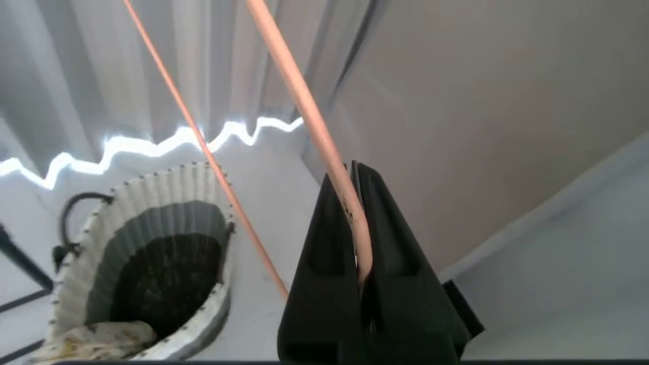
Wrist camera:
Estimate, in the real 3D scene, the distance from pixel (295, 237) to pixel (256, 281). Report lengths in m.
0.24 m.

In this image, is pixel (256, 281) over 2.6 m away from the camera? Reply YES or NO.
NO.

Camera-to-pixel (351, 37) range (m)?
1.36 m.

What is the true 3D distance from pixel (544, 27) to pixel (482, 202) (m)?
0.47 m.

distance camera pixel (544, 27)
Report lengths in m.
0.76 m.

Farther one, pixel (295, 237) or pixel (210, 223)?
Pixel (295, 237).

